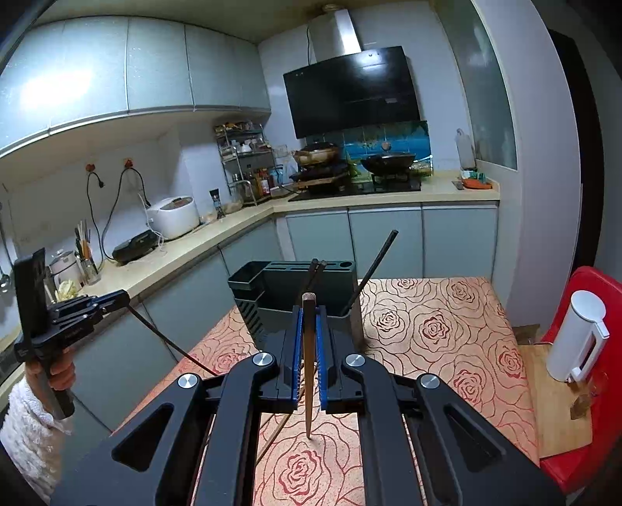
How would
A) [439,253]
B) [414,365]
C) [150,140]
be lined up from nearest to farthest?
[414,365] < [439,253] < [150,140]

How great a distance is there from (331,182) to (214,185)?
0.74m

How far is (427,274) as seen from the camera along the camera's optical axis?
111.3 centimetres

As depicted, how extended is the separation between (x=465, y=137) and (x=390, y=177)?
1.870ft

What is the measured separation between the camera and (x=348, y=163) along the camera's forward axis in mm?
1582

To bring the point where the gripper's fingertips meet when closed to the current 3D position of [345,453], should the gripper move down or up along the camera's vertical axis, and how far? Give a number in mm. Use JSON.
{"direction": "down", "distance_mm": 215}

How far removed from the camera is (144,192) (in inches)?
47.34

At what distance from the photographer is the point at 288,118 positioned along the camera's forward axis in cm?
159.3

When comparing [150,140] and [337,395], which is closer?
[337,395]

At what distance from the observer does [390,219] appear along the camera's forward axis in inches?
42.60

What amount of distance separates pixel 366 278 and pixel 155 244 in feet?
3.75

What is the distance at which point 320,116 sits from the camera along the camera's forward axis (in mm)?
1392

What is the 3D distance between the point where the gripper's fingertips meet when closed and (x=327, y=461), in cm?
24.0

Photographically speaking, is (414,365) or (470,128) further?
(470,128)

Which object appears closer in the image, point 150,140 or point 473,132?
point 473,132

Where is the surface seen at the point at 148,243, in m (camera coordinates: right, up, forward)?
(-0.800, 0.061, 0.997)

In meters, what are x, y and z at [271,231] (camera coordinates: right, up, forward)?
(-0.213, 0.133, 1.346)

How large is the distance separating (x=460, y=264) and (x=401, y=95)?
102.3 cm

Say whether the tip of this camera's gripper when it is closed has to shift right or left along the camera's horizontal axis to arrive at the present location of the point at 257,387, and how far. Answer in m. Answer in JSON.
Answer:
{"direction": "left", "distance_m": 0.018}

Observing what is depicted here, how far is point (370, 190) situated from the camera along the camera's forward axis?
3.918 feet

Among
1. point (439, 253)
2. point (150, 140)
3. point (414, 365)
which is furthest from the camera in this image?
point (150, 140)

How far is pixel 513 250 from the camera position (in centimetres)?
67.3

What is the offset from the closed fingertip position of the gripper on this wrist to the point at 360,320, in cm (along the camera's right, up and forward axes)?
(8.5, -7.4, 25.8)

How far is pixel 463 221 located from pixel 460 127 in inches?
28.90

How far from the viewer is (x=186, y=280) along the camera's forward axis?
844 millimetres

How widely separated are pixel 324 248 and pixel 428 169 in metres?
0.87

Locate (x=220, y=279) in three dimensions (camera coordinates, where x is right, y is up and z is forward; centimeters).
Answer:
(-39.1, -10.7, 100.6)
